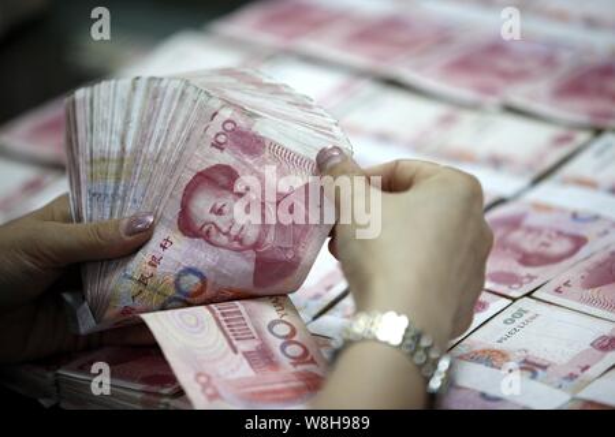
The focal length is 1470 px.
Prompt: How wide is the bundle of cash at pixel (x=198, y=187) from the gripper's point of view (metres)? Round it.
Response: 0.15 m.

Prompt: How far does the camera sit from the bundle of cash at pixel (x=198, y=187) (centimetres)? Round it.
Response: 81 cm.

